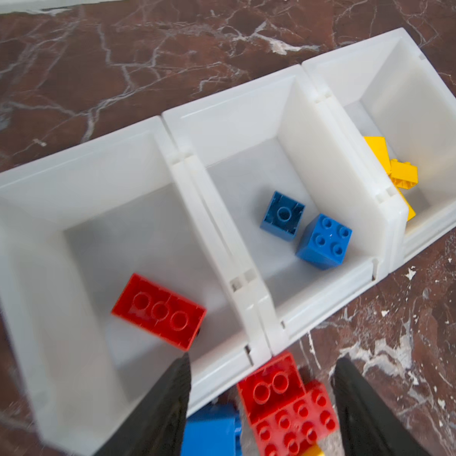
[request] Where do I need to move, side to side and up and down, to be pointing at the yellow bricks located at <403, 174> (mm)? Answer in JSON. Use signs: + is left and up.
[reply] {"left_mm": -155, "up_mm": 11}
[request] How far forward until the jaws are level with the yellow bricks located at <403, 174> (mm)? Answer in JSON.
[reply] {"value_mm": 207}
